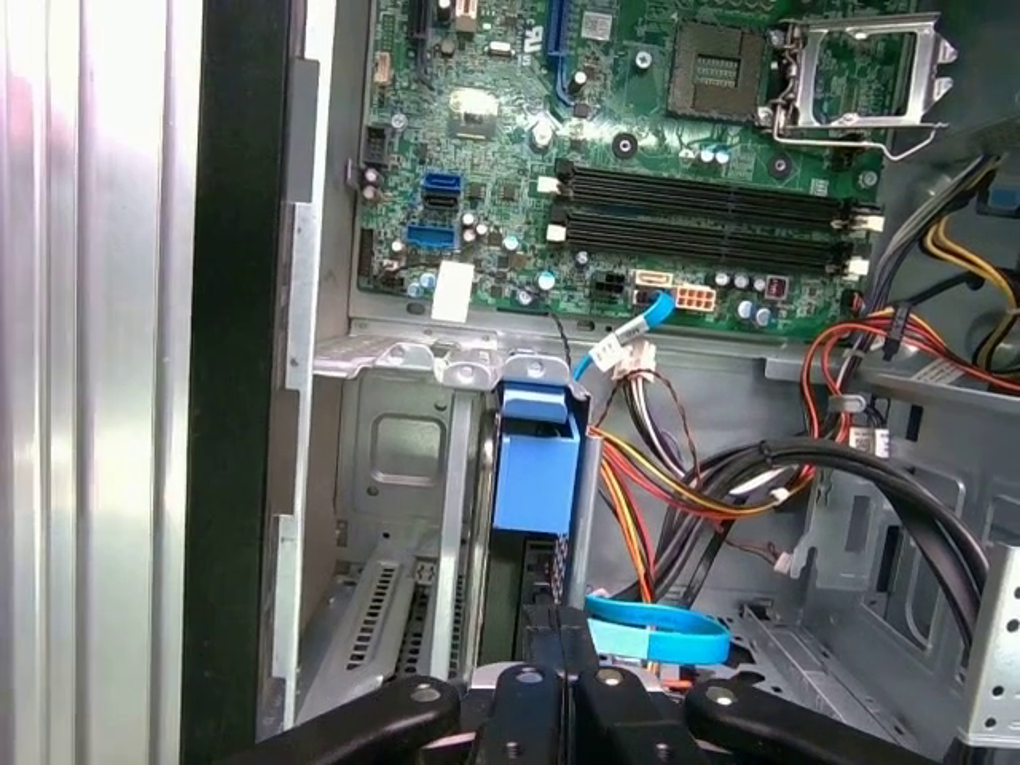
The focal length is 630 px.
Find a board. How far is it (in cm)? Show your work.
Position in the image: (518, 128)
Opposite edges: (367, 134), (879, 172)
Apparent size = √((879 − 367)² + (172 − 134)²) = 513 px
Actual size ≈ 24.2 cm
Depth = focal length × actual size ÷ apparent size = 630 × 24.2 ÷ 513 = 29.7 cm
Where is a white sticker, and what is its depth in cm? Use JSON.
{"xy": [455, 279], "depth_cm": 24.2}
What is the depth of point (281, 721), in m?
0.17
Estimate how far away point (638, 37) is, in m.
0.29
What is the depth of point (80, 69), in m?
0.13
